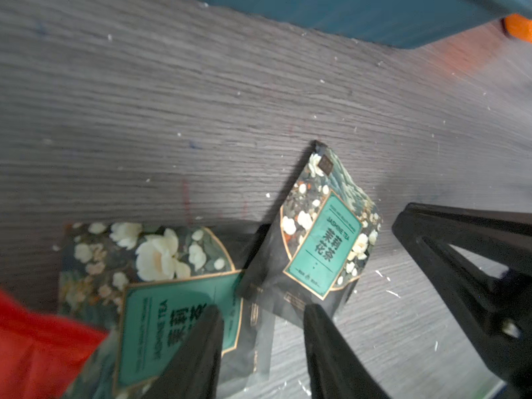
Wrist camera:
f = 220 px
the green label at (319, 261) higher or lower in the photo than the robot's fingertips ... higher
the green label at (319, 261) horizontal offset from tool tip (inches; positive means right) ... 1.3
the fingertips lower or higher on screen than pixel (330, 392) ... higher
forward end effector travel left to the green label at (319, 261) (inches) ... 1.3
